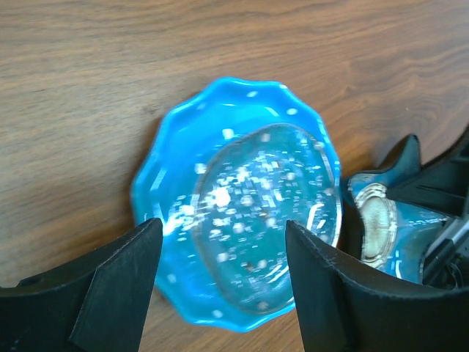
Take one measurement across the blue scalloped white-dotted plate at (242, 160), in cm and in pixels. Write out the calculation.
Physical size ≈ 18.3 cm
Opposite edges: (205, 90), (277, 315)
Size in the image = √((277 - 205)² + (315 - 90)²) = 236 px
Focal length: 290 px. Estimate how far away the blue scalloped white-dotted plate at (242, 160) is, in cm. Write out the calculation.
Depth = focal length × physical size / size in the image = 290 × 18.3 / 236 = 22.5 cm
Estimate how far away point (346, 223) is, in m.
0.309
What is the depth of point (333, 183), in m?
0.254
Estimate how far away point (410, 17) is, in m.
0.393
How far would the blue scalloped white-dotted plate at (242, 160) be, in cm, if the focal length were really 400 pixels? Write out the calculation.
Depth = focal length × physical size / size in the image = 400 × 18.3 / 236 = 31.0 cm
